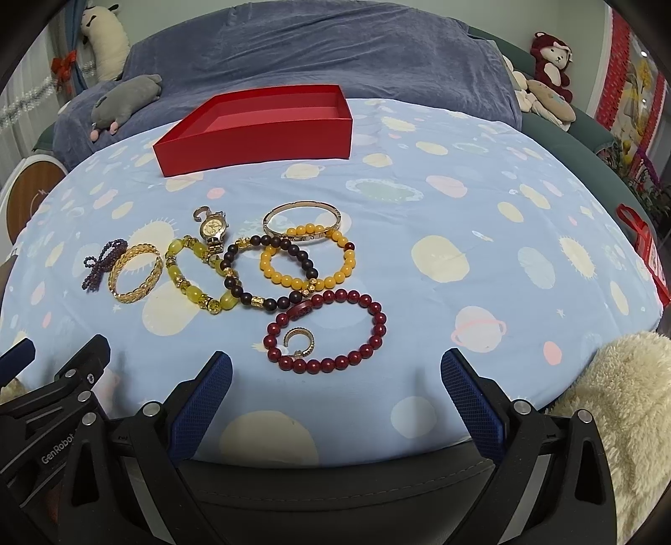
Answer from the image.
Query: So which is further, the spot at (184,141) or the spot at (238,426)?
Result: spot at (184,141)
Query: Q: distance between the spot at (356,86) and the spot at (349,465)? Use m. Leave out the unit.
Result: 1.064
Query: What is the Euclidean distance between the spot at (165,208) and the spot at (368,373)? Use m. Leave out the unit.
Result: 0.251
Query: Looking at this photo, what's the depth of the spot at (494,304)? Use m. Leave out the unit.
Result: 0.161
Query: Depth estimate for the spot at (356,86), please. Use m. Leave out the unit.
Result: 0.774
Query: How much more distant than the spot at (349,465) is the spot at (368,373)? Use m. Leave out the unit.
Result: 0.029
